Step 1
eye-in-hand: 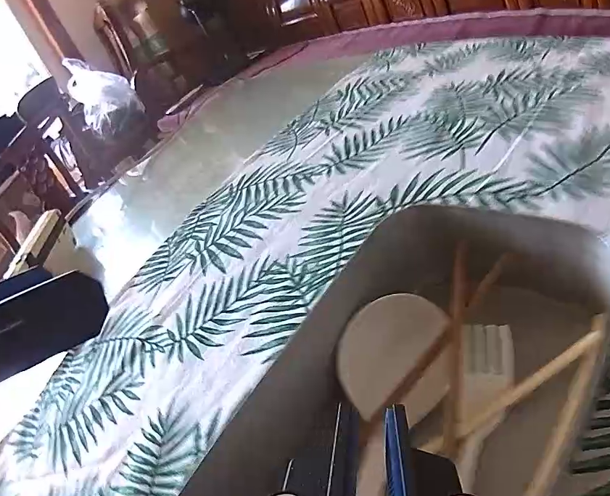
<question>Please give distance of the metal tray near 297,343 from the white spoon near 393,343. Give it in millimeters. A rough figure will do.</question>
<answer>About 43 millimeters apart.</answer>
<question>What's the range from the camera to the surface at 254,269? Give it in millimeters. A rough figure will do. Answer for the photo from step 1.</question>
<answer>The depth is 338 millimeters.</answer>
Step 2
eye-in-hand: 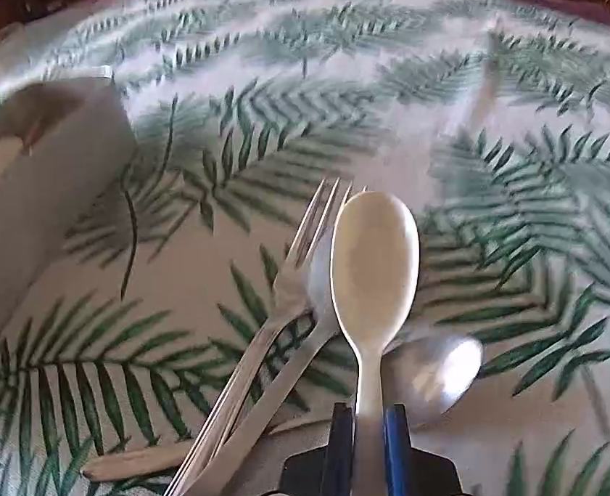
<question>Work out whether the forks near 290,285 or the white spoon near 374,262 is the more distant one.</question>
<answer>Probably the forks.</answer>
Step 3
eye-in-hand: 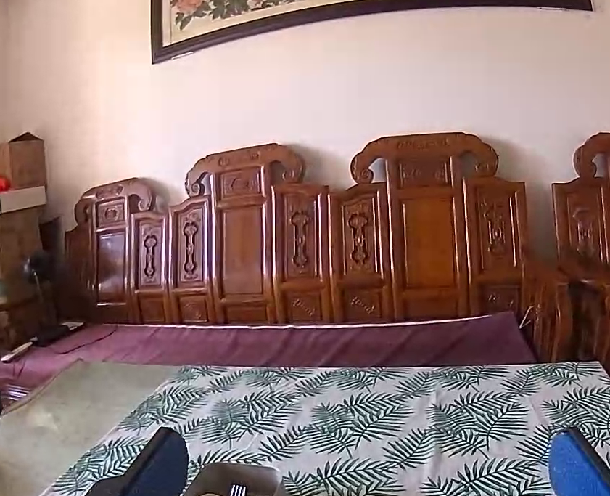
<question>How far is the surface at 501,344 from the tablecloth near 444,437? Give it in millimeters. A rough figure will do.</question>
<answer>I'd say 643 millimeters.</answer>
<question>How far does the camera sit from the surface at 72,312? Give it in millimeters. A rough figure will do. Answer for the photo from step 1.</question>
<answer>It's roughly 103 millimeters from the lens.</answer>
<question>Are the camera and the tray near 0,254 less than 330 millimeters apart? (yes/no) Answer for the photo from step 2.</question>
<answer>Yes.</answer>
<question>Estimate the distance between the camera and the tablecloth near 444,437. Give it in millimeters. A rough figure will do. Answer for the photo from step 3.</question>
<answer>About 618 millimeters from the camera.</answer>
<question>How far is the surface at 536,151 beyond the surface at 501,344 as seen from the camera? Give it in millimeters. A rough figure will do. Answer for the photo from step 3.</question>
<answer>237 millimeters more distance.</answer>
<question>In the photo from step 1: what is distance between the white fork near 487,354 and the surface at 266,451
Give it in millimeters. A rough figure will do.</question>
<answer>Close to 105 millimeters.</answer>
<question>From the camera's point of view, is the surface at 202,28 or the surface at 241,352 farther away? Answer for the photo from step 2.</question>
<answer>It would be the surface at 202,28.</answer>
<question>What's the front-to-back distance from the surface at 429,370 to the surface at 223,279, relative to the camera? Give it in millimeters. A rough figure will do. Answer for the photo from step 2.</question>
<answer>The gap is 50 millimeters.</answer>
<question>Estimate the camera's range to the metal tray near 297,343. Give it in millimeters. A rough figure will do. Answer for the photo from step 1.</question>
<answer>188 millimeters from the camera.</answer>
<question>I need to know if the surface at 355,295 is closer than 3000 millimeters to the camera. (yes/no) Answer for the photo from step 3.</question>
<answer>Yes.</answer>
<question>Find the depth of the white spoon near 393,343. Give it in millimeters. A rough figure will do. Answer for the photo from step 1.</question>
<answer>It's about 194 millimeters away.</answer>
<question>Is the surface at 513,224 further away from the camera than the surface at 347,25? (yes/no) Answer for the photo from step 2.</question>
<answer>No.</answer>
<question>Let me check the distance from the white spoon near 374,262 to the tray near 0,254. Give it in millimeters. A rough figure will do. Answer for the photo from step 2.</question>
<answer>roughly 171 millimeters</answer>
